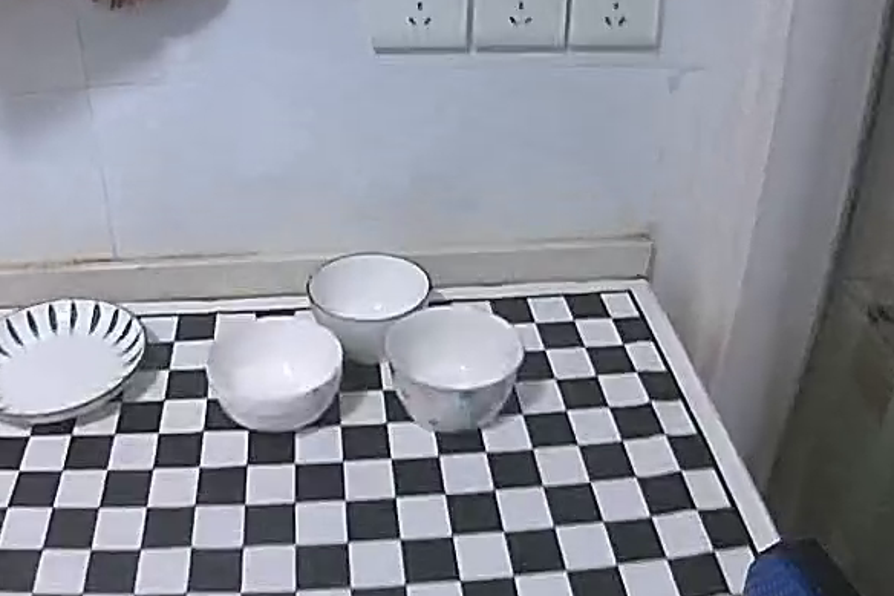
(1) Is a finger opening of 30 cm wide enough for the white bowl located at (x=452, y=356)? Reply YES or NO.
Solution: YES
(2) in this photo, which way does the white bowl located at (x=452, y=356) have to slide to end up at the fluted white plate located at (x=61, y=356): right or left?
Solution: left
